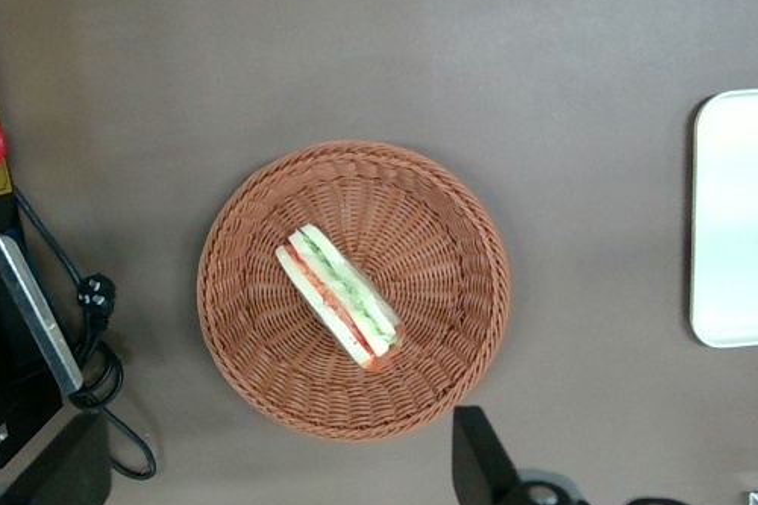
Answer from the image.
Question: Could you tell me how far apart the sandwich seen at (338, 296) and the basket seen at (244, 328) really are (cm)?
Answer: 13.1 centimeters

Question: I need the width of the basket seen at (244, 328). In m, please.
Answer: 0.291 meters

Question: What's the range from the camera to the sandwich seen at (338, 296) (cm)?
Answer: 51.0 centimeters

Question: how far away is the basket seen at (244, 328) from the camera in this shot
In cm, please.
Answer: 58.8 centimeters

